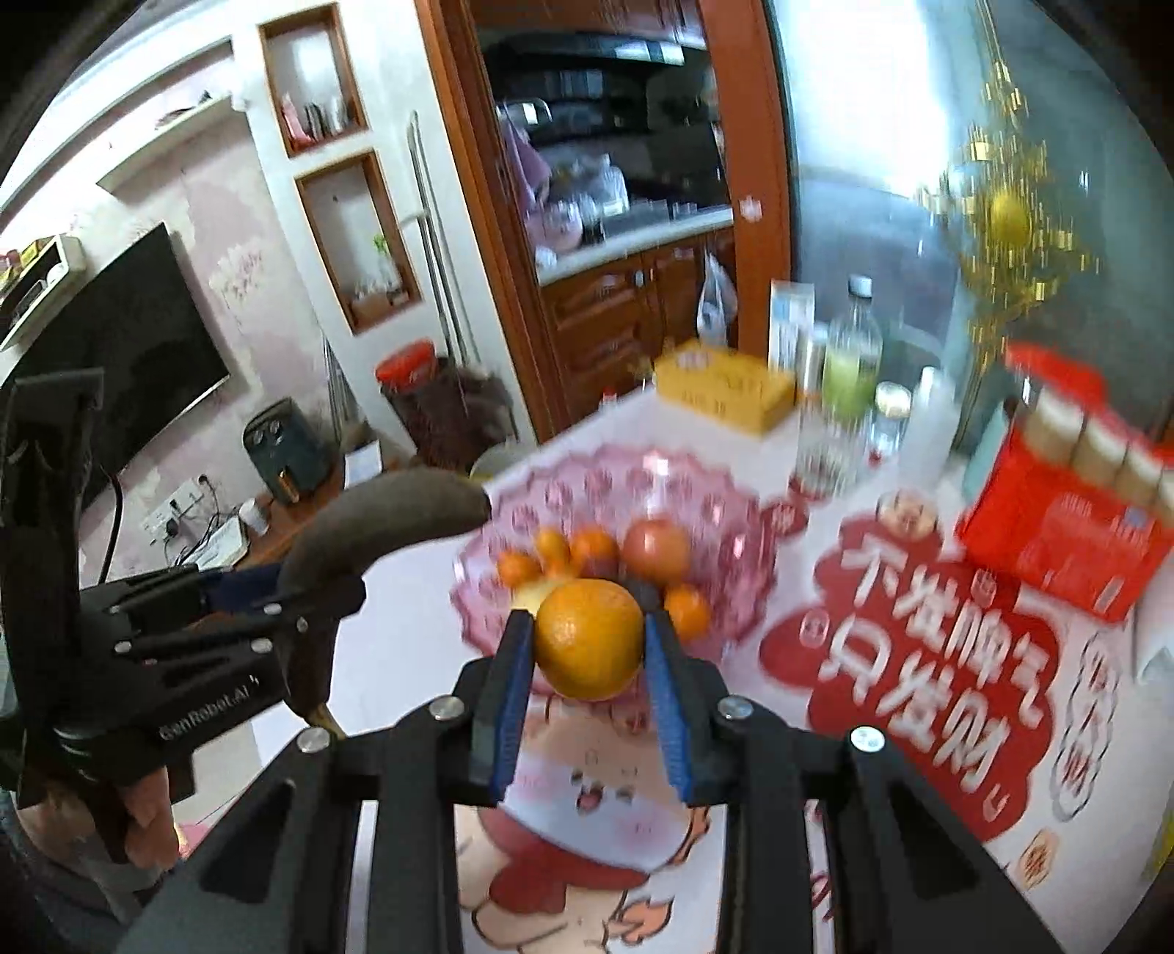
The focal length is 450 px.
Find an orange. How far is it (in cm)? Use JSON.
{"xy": [588, 630], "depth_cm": 11.4}
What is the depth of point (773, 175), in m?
0.444
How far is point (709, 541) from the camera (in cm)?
40.5
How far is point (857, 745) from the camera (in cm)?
6.2
